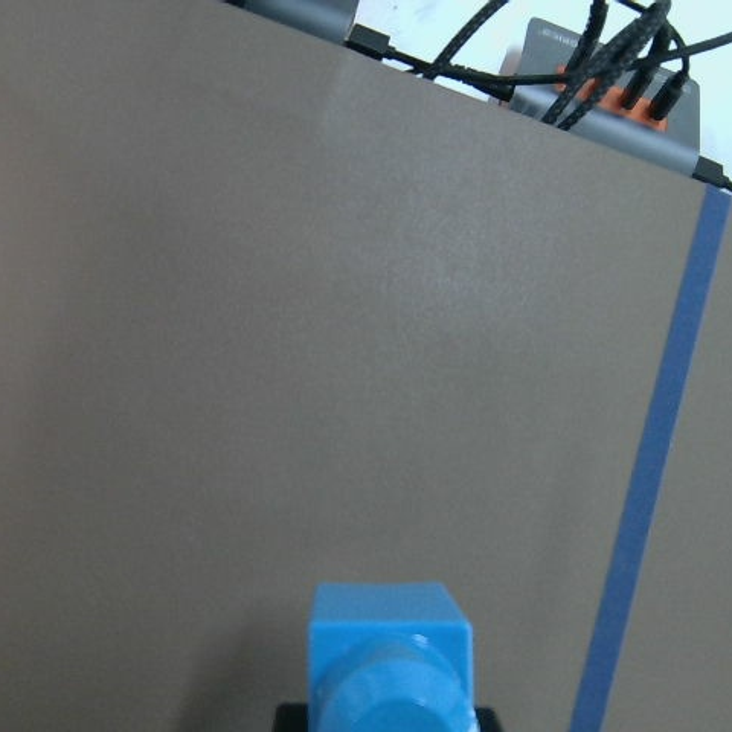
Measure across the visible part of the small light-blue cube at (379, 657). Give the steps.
True span ≈ 3.2 cm
Edge pixels: (307, 657), (471, 657)
Span in pixels = 471 − 307 = 164 px
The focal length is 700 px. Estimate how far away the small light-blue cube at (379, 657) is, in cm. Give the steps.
Depth = focal length × true span / span in pixels = 700 × 3.2 / 164 = 13.7 cm
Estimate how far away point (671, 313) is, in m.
0.240
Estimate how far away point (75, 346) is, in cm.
21.4
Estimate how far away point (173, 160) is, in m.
0.227
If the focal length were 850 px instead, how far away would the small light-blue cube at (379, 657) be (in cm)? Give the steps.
Depth = focal length × true span / span in pixels = 850 × 3.2 / 164 = 16.6 cm
